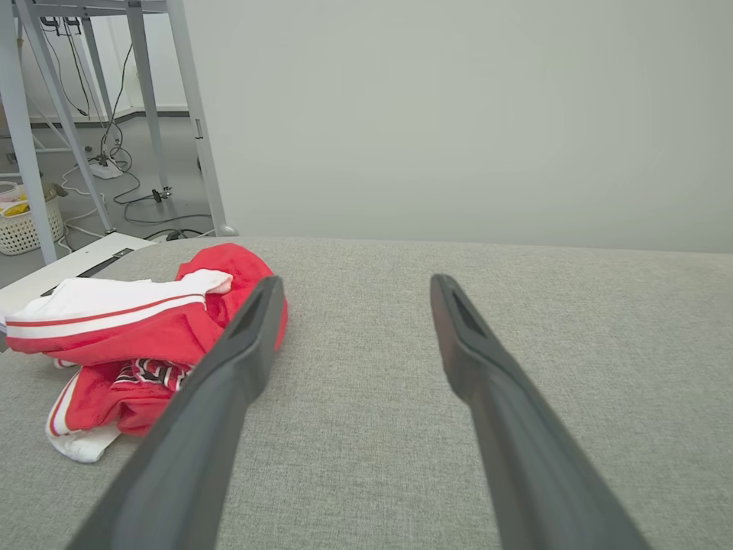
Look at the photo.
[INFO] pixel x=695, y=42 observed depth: 0.497 metres
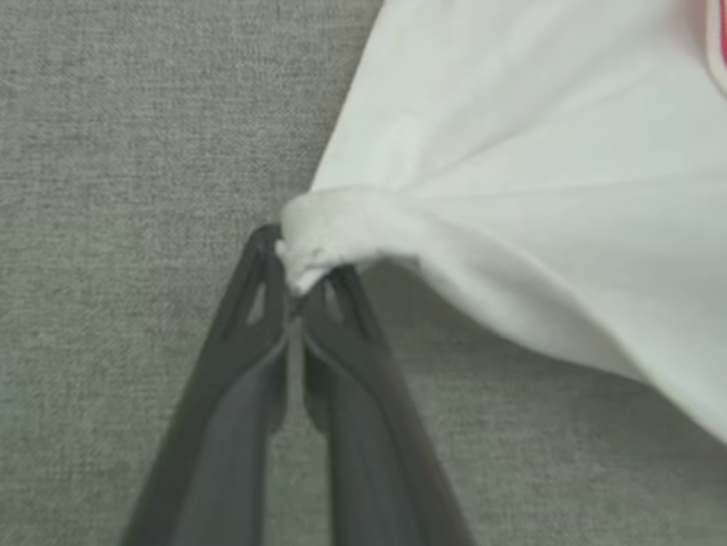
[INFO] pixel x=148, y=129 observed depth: 0.126 metres
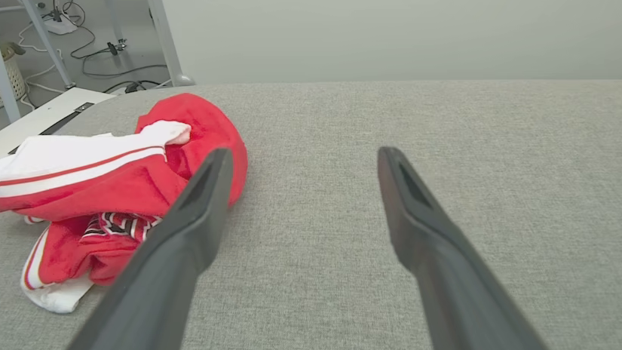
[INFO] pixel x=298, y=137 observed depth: 0.355 metres
